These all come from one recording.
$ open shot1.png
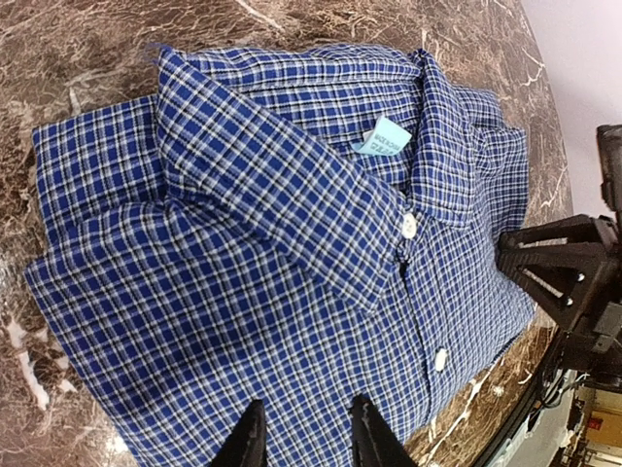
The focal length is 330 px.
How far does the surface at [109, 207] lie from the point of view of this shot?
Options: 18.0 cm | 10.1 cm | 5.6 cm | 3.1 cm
10.1 cm

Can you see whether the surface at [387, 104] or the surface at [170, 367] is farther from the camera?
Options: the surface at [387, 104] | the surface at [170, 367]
the surface at [387, 104]

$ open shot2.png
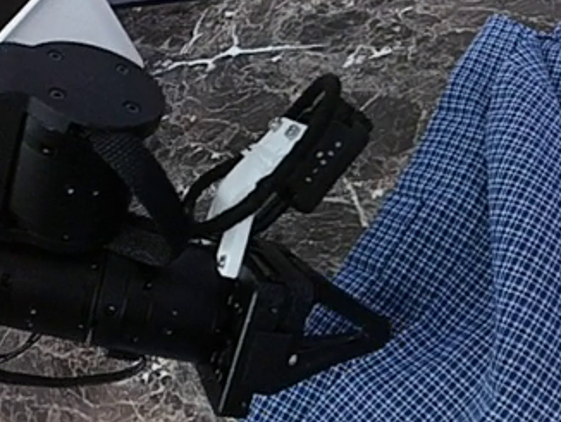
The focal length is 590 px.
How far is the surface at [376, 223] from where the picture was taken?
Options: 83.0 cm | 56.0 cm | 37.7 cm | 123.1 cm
37.7 cm

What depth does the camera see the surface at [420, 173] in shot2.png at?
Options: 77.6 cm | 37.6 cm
37.6 cm

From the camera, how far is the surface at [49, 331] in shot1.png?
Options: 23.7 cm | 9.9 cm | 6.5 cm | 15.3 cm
9.9 cm

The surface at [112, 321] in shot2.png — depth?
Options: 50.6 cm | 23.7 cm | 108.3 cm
23.7 cm

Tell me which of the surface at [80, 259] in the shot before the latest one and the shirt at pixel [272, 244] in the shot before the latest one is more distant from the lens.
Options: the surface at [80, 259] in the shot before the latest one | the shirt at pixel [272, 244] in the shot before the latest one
the shirt at pixel [272, 244] in the shot before the latest one

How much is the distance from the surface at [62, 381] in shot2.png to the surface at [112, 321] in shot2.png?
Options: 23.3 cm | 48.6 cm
23.3 cm

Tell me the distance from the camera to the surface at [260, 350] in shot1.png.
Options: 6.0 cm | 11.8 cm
11.8 cm

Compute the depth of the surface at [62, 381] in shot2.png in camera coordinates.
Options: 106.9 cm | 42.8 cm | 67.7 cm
42.8 cm

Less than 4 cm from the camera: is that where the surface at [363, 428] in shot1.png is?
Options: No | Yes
No

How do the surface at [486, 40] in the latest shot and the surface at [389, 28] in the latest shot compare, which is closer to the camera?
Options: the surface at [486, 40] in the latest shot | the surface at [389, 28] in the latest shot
the surface at [486, 40] in the latest shot

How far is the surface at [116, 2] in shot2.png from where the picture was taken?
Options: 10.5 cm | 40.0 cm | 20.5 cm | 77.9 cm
77.9 cm

